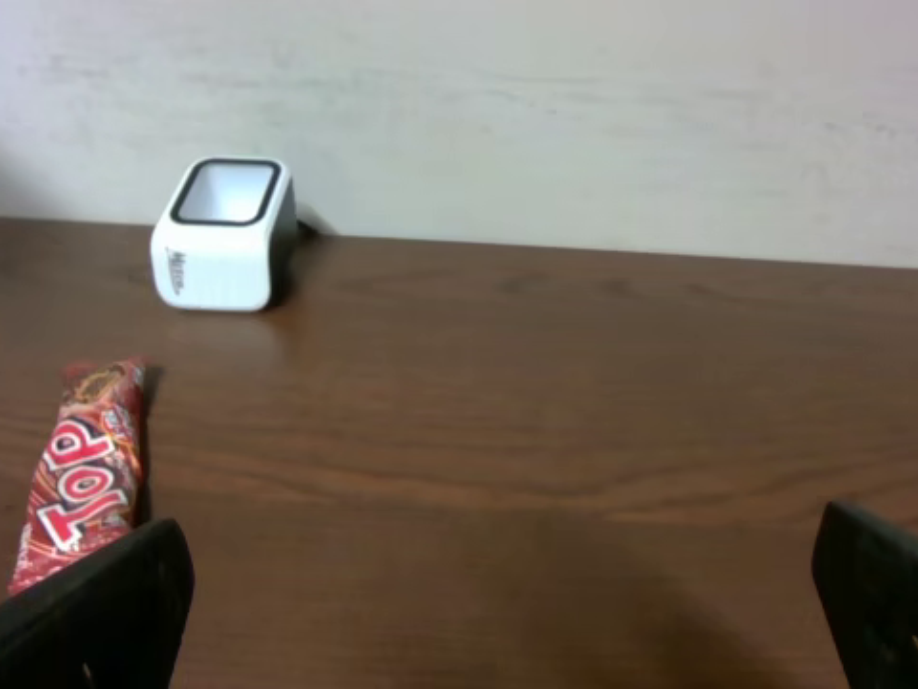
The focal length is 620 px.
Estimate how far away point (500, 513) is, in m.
0.32
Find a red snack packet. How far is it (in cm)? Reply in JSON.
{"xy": [88, 469], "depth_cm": 30.3}
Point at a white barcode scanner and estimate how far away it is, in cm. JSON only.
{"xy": [230, 209], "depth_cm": 47.9}
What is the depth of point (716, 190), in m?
0.58
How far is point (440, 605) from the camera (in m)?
0.27
